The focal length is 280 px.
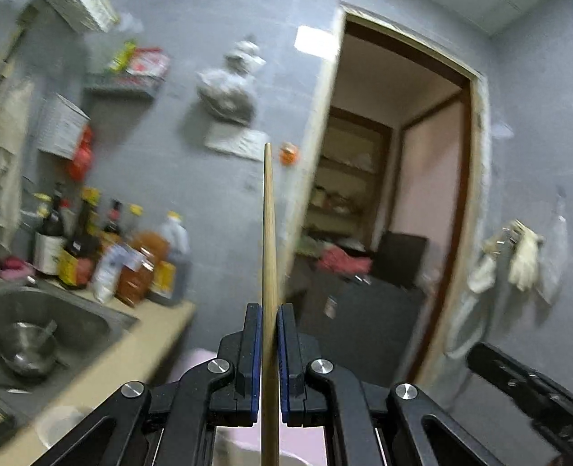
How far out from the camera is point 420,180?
1670 mm

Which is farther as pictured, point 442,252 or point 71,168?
point 442,252

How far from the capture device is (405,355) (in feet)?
4.32

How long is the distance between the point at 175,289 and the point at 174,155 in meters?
0.40

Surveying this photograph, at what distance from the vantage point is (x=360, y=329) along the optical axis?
4.159 feet

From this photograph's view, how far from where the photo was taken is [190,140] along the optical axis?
30.50 inches

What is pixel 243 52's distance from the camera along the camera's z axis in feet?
2.33

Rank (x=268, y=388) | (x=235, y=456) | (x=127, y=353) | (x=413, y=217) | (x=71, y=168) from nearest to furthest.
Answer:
(x=268, y=388) < (x=235, y=456) < (x=127, y=353) < (x=71, y=168) < (x=413, y=217)

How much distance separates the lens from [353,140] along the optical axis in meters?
2.22

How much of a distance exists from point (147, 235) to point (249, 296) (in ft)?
1.16

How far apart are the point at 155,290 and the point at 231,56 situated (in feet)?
2.33

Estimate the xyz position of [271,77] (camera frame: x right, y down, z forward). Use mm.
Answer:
(-42, -507, 802)

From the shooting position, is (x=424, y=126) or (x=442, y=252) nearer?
(x=442, y=252)

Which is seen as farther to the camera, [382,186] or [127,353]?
[382,186]

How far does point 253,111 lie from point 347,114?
5.173 feet

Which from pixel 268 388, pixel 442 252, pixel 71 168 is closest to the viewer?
pixel 268 388

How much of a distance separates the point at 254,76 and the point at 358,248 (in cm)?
155.3

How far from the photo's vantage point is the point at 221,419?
6.5 centimetres

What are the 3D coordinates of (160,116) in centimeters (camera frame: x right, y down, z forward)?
(-39.3, -37.6, 76.0)

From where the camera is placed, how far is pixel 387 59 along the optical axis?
1590 mm

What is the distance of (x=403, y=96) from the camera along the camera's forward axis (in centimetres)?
193.3

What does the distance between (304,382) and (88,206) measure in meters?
0.72

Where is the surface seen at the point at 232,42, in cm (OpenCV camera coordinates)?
(-17.3, -66.2, 77.9)
